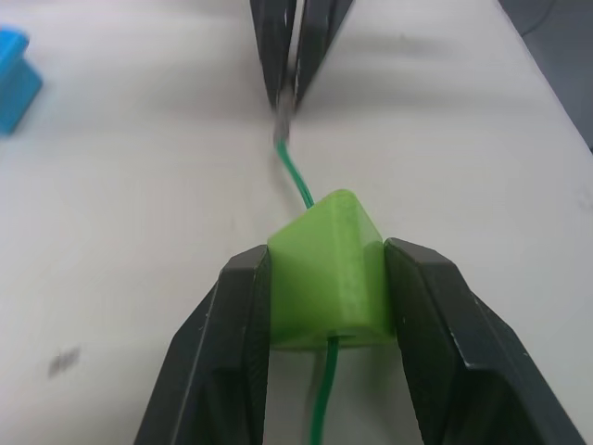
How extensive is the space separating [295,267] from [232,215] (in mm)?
32

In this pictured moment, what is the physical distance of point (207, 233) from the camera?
0.107 m

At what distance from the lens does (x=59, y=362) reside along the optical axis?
0.289 feet

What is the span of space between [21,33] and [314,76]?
10.2 cm

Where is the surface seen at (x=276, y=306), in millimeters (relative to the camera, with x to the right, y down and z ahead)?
(-4, 20, 85)

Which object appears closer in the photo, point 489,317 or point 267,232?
point 489,317

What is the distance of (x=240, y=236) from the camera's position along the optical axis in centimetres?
10.7

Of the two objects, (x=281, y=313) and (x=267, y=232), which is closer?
(x=281, y=313)

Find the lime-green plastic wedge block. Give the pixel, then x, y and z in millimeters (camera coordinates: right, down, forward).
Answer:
[325, 271], at (7, 11, 80)

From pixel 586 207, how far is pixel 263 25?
0.385ft

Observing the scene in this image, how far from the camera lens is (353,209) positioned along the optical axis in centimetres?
8.7

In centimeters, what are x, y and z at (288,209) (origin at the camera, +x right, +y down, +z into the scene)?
(-0.2, -0.3, 11.0)

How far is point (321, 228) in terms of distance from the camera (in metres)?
0.087

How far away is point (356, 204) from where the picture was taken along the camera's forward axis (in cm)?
9.0

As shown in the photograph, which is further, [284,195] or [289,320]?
[284,195]

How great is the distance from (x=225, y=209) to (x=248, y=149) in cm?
2.2

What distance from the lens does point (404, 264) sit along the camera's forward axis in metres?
0.080

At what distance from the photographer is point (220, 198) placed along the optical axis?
11.2cm
